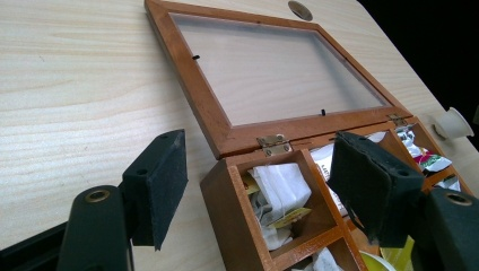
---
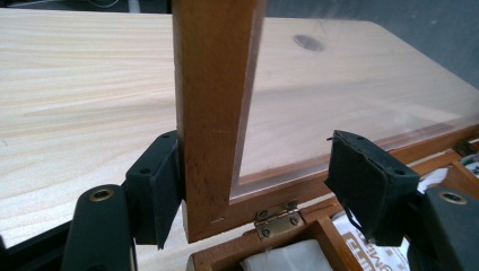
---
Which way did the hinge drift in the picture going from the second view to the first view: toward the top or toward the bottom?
toward the top

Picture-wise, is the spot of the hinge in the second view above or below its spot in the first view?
below

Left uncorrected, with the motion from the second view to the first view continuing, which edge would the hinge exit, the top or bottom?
top

